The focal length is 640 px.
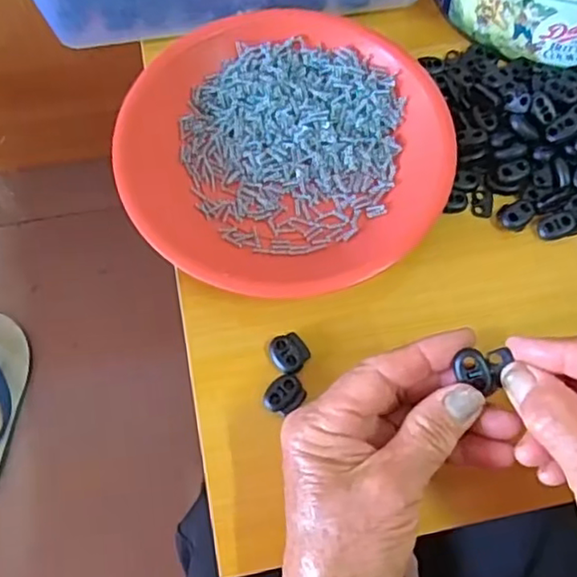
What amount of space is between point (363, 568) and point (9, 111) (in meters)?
0.784

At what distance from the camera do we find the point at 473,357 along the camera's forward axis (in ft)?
0.945

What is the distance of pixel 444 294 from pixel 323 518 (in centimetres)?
16.2

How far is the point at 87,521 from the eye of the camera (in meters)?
0.809

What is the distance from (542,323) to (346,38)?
0.215 m

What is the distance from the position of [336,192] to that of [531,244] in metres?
0.120

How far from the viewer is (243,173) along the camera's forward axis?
0.390 metres

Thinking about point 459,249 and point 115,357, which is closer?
point 459,249

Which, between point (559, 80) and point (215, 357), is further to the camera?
point (559, 80)

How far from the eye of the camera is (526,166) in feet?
1.262

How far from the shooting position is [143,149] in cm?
37.6

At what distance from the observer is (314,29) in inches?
16.26

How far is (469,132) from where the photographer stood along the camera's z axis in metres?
0.389

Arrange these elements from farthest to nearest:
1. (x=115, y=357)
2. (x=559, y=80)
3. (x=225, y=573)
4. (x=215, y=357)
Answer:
(x=115, y=357) → (x=559, y=80) → (x=215, y=357) → (x=225, y=573)

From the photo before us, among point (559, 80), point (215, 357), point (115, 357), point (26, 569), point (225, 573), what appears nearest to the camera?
point (225, 573)

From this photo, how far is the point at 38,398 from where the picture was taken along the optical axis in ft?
2.741

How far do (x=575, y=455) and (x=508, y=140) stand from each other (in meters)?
0.209

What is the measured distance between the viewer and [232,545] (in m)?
0.318

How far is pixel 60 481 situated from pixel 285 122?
61.4cm

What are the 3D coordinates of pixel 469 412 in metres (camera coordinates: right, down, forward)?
(0.079, 0.054, 0.279)

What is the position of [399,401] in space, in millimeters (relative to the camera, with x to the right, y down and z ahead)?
(53, 54, 308)

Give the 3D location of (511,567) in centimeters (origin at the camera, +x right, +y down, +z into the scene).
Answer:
(13.5, 16.9, 38.7)

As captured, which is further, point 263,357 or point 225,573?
point 263,357
